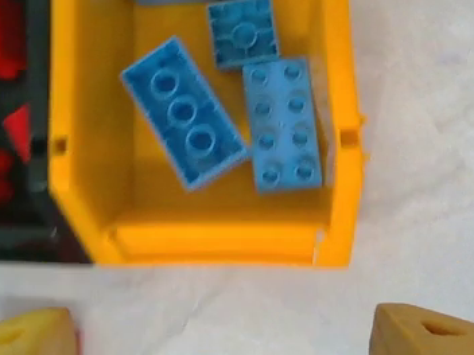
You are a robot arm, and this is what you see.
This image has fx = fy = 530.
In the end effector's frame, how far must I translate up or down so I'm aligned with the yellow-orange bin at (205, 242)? Shift 8cm down.
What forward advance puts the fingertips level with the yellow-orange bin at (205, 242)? 12cm or so.
